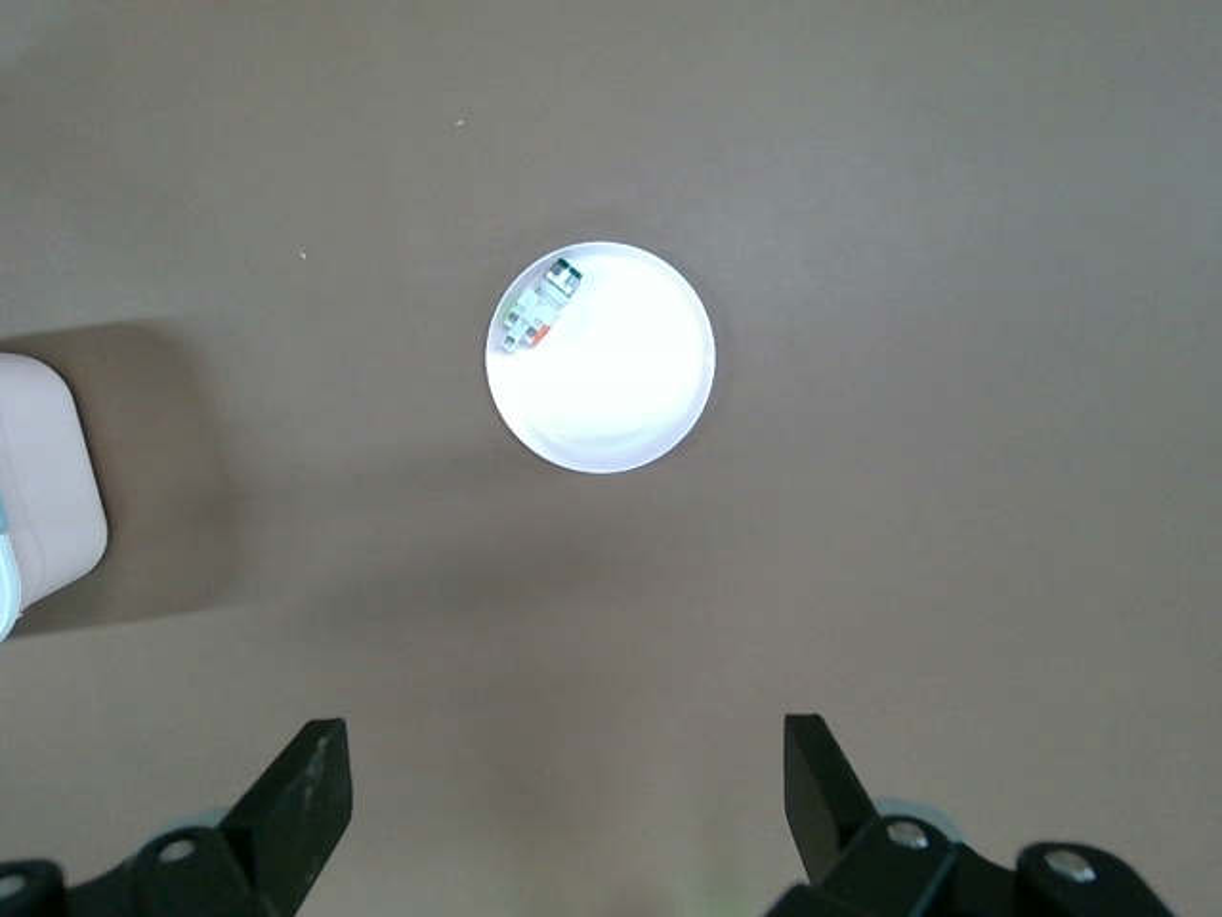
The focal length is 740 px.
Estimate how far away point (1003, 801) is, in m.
0.67
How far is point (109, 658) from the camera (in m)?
0.67
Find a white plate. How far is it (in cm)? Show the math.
Location: (604, 396)
Edge pixels: (519, 276), (681, 438)
Size in the image = sqrt((681 - 519)^2 + (438 - 276)^2) = 229 px
Real size ≈ 18.4 cm
Depth = focal length * real size / size in the image = 740 * 18.4 / 229 = 59.5 cm
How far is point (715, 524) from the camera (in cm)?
63.1
